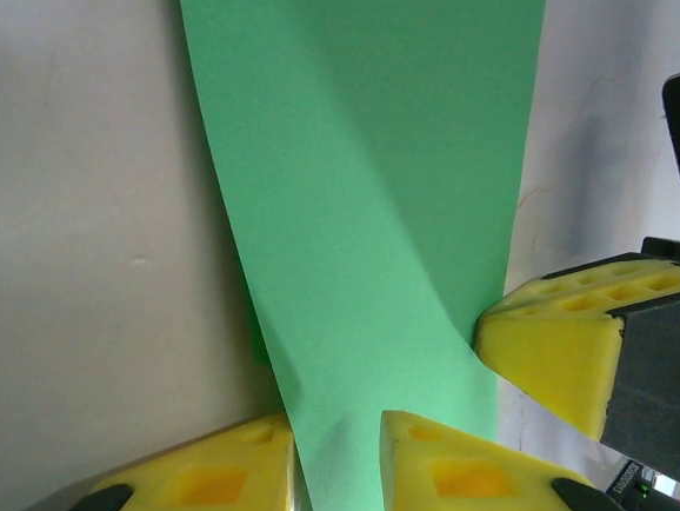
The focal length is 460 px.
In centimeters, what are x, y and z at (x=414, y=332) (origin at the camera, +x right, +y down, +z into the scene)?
(2.0, 2.0, 12.3)

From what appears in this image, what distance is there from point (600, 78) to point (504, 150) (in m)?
0.072

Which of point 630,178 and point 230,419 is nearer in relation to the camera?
point 230,419

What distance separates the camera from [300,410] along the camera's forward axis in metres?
0.098

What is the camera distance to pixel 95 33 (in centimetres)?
6.0

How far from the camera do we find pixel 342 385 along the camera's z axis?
0.349ft

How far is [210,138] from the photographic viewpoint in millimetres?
72

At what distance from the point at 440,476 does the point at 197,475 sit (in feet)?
0.124

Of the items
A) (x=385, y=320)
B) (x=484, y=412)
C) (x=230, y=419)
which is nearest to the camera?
(x=230, y=419)

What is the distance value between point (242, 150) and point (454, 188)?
0.065 metres

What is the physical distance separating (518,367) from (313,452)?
2.64 inches

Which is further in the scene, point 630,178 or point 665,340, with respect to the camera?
point 630,178

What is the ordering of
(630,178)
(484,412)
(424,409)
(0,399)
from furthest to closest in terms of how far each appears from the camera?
(630,178) > (484,412) > (424,409) > (0,399)

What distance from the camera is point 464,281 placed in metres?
0.136

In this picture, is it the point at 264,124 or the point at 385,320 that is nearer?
the point at 264,124

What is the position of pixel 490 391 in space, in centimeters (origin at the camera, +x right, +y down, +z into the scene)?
(5.3, 4.8, 16.4)

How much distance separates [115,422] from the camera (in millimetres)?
72

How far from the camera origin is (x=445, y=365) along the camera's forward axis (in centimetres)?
13.8

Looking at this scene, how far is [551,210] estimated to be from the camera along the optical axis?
168mm

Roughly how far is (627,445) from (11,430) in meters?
0.139

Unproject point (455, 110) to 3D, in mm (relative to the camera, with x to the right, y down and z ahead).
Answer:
(29, -36, 116)

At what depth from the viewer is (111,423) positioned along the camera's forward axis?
2.81 inches
